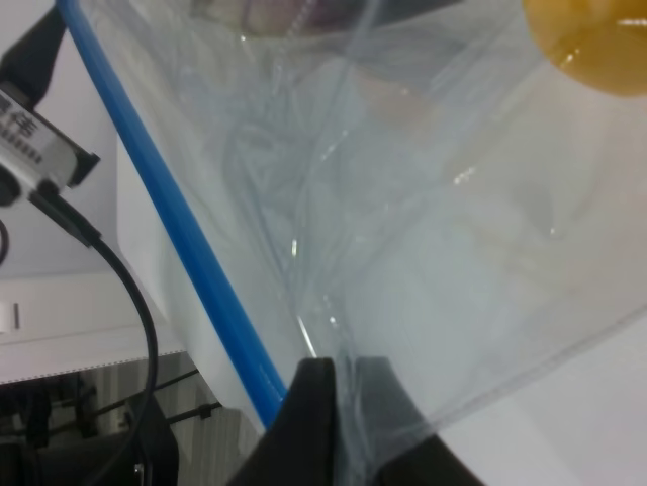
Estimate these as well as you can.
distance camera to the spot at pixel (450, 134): 28 cm
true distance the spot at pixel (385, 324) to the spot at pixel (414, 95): 11 cm
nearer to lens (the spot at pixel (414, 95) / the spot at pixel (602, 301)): the spot at pixel (602, 301)
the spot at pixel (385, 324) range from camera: 30 cm
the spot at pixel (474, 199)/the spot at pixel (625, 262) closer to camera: the spot at pixel (625, 262)
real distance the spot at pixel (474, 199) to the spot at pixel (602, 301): 7 cm
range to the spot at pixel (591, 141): 23 cm
